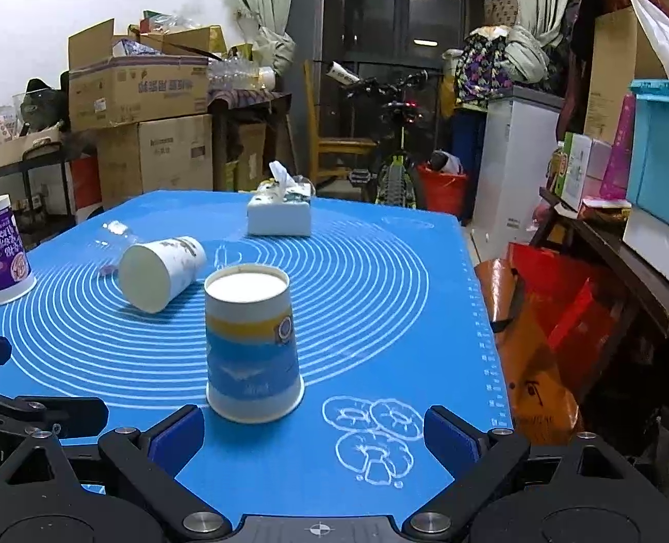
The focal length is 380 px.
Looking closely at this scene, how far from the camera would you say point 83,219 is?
1208 mm

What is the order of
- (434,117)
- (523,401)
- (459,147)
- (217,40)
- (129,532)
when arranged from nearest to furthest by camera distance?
(129,532) → (523,401) → (217,40) → (459,147) → (434,117)

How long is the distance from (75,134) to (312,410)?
1.385 metres

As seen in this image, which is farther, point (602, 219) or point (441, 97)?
point (441, 97)

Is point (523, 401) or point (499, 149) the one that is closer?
point (523, 401)

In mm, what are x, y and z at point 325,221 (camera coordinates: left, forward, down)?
(14, 635, -83)

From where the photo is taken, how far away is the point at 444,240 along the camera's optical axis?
0.585m

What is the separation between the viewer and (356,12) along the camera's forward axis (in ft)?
9.278

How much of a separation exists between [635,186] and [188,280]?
2.690 feet

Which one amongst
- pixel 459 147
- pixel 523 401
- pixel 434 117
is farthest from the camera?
pixel 434 117

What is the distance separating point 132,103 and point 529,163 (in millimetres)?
1421

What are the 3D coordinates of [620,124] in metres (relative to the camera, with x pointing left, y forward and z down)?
(-0.643, 0.650, -0.357)

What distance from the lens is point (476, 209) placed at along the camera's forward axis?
198.3 centimetres

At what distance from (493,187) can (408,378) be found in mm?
1551

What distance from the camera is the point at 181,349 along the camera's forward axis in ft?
0.974

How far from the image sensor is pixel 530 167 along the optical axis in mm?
1346

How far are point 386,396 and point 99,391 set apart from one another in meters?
0.215

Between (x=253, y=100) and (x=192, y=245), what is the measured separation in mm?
1434

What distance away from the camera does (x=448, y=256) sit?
0.525 meters

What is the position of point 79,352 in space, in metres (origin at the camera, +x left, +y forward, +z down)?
(0.222, 0.279, 0.064)

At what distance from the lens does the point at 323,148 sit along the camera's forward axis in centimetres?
222.4

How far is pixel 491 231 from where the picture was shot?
61.91 inches

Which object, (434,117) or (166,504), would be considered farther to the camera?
(434,117)
